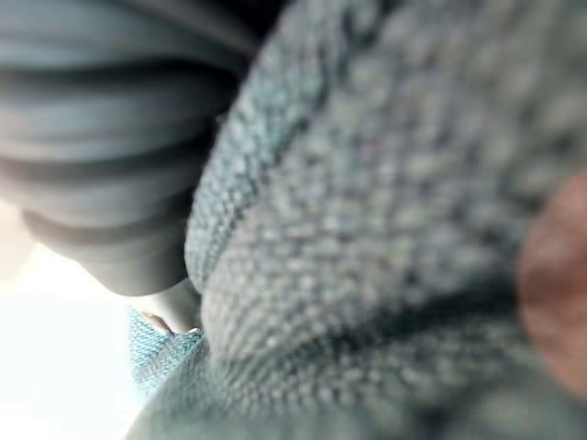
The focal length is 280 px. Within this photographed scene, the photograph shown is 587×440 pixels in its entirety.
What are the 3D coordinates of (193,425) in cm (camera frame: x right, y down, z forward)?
(-2.1, 4.4, 6.3)

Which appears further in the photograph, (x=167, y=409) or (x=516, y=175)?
(x=167, y=409)

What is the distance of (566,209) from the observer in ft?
0.156

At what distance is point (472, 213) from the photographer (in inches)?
1.61

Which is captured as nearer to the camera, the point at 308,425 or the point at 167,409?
the point at 308,425

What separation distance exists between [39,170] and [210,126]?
0.196 ft

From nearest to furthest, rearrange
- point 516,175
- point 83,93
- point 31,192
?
point 516,175 → point 83,93 → point 31,192

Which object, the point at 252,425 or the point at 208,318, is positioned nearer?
the point at 252,425

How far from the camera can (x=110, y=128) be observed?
0.210 ft

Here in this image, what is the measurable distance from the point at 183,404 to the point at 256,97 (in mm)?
74

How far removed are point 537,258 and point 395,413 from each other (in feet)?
0.126

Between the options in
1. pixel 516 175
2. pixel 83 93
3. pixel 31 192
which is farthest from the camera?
pixel 31 192

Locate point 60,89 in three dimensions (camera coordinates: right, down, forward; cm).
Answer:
(-4.7, -3.0, 5.7)

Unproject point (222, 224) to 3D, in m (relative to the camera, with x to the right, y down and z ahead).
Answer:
(-0.017, -0.002, 0.072)

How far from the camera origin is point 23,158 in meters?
0.083

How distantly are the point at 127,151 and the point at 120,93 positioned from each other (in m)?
0.019

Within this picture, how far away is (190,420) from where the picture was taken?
0.211 ft

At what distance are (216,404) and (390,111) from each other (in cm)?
7.0

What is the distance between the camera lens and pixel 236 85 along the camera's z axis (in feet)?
0.200

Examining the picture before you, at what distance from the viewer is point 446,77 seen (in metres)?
0.051

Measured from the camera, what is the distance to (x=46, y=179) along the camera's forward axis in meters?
0.091

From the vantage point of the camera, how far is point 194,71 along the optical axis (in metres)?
0.060
